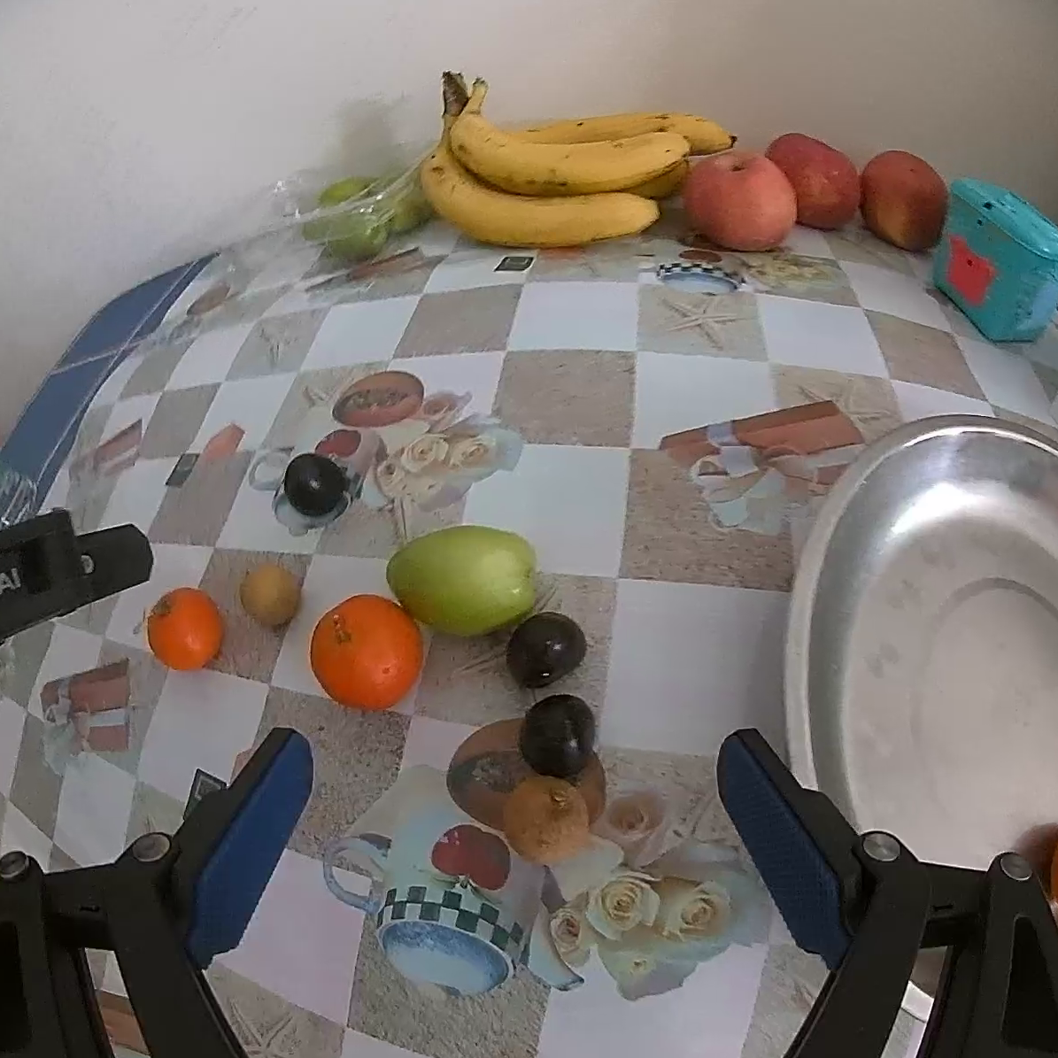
The real width of the green apple at (467, 578) is roughly 3.6 centimetres.
The distance from the camera to the green apple at (467, 578) is 17.2 centimetres.
Measured along its longest side, the green apple at (467, 578) is about 5.0 centimetres.
